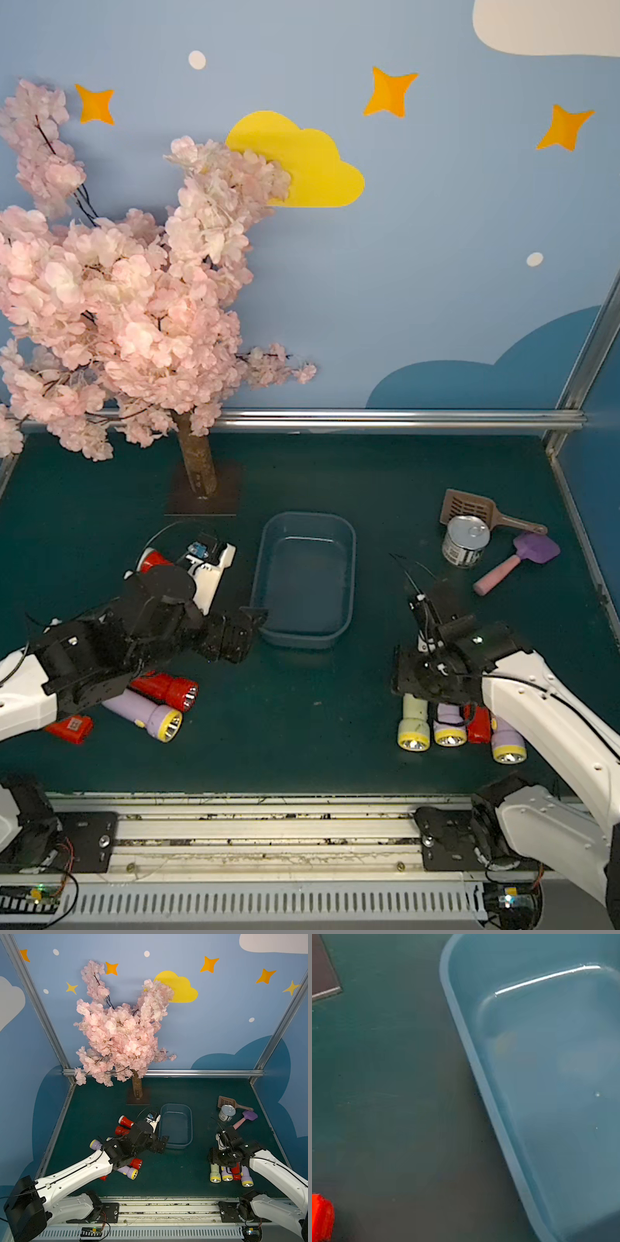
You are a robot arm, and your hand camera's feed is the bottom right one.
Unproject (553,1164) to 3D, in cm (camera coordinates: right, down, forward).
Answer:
(5.8, 4.8, 28.1)

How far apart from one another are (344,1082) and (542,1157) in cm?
14.2

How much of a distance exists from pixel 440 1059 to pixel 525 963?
97 millimetres

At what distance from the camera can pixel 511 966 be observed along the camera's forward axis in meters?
0.33

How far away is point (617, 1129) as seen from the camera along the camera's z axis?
28.2cm

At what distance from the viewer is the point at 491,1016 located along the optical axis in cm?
33.5

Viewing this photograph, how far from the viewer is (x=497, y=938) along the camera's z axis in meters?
0.31

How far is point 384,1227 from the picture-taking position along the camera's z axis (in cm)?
28.5

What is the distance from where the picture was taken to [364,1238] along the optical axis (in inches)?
11.18

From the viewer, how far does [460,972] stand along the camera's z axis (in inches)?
12.03

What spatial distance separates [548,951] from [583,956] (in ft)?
0.11

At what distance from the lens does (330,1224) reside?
28.1 centimetres

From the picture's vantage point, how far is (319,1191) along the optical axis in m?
0.30

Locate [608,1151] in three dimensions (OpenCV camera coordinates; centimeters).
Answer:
(9.6, 4.2, 27.7)

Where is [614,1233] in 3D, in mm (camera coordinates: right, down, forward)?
(93, 87, 257)
